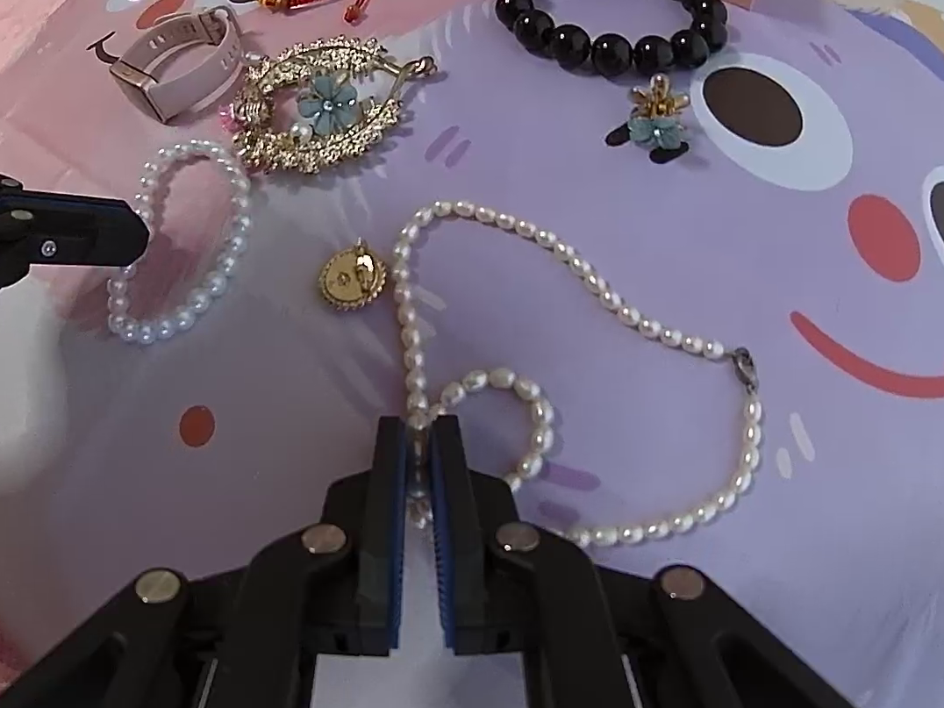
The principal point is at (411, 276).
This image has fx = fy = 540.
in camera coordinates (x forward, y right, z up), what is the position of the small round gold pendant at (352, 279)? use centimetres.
(15.1, -1.8, 0.4)
